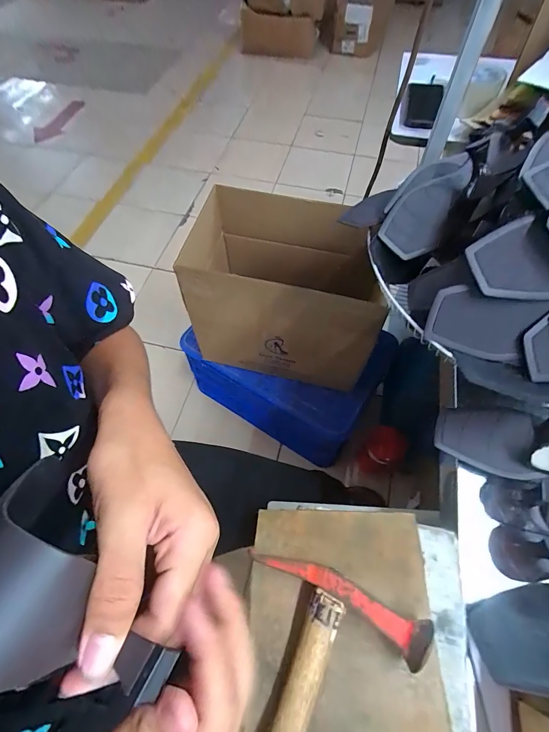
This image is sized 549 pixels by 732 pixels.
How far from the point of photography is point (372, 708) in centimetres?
25.3

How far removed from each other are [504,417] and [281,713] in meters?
0.346

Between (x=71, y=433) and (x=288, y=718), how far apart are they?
0.258 metres

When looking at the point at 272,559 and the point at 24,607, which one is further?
the point at 272,559

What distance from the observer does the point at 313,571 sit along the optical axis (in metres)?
0.278

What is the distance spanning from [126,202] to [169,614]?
2.113 meters

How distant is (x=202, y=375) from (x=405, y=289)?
76.7 centimetres

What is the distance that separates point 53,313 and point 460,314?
0.379 meters

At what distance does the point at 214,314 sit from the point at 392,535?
0.619 m

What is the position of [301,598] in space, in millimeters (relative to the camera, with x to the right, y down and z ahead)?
(22, 192, 281)

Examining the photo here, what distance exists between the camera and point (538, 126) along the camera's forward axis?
16.48 inches

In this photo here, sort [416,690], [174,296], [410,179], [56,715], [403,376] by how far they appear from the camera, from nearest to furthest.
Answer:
1. [416,690]
2. [56,715]
3. [410,179]
4. [403,376]
5. [174,296]

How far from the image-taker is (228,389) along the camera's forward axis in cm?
106.3

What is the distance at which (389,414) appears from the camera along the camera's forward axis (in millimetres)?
965

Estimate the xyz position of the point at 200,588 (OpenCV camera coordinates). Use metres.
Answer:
(-0.038, 0.114, 0.174)

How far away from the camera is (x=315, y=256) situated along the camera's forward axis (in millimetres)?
906

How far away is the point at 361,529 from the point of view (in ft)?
1.013

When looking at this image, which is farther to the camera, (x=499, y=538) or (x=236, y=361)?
(x=236, y=361)

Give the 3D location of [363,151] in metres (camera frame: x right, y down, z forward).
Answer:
(0.505, -1.213, 1.923)

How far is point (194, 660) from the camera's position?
15.3cm

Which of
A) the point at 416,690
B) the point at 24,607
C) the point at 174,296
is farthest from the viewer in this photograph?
the point at 174,296

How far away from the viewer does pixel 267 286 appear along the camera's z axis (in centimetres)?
67.6

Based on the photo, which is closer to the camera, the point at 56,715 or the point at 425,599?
the point at 425,599
